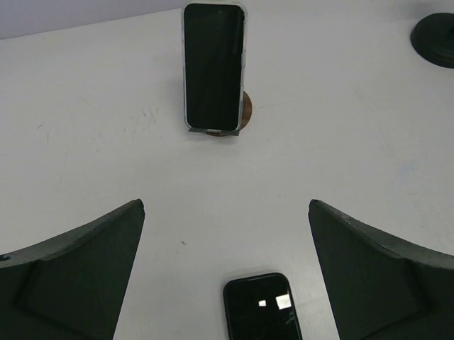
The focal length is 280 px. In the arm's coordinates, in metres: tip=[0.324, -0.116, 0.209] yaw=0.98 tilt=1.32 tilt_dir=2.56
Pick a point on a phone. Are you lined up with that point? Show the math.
Phone: at (260, 312)
Where the gripper would land if it went straight down: (234, 260)
Offset right in the picture ≈ 0.028 m
Offset up in the picture ≈ -0.057 m
Picture right, in the arm's axes = (cos(yaw), sin(yaw)) = (cos(0.98), sin(0.98)) = (0.557, 0.830)
Picture up, in the arm's axes = (-sin(yaw), cos(yaw)) = (-0.830, 0.557)
Move = offset right × picture right + offset up × picture up = 0.028 × (0.557, 0.830) + (-0.057) × (-0.830, 0.557) = (0.063, -0.009) m
Goal = tip + move = (0.324, -0.116) + (0.063, -0.009) = (0.387, -0.125) m
Distance to move = √(0.063² + (-0.009)²) = 0.064 m
Lined up (within 0.02 m)? 0.064 ≥ 0.02, so no
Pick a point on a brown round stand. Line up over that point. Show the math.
Brown round stand: at (250, 105)
Where the gripper would land if it went straight down: (234, 260)
Offset right in the picture ≈ 0.027 m
Offset up in the picture ≈ 0.220 m
Picture right, in the arm's axes = (cos(yaw), sin(yaw)) = (cos(0.98), sin(0.98)) = (0.557, 0.830)
Picture up, in the arm's axes = (-sin(yaw), cos(yaw)) = (-0.830, 0.557)
Move = offset right × picture right + offset up × picture up = 0.027 × (0.557, 0.830) + 0.220 × (-0.830, 0.557) = (-0.168, 0.145) m
Goal = tip + move = (0.324, -0.116) + (-0.168, 0.145) = (0.156, 0.029) m
Distance to move = √((-0.168)² + 0.145²) = 0.222 m
Lined up before moving (within 0.02 m)? 0.222 ≥ 0.02, so no
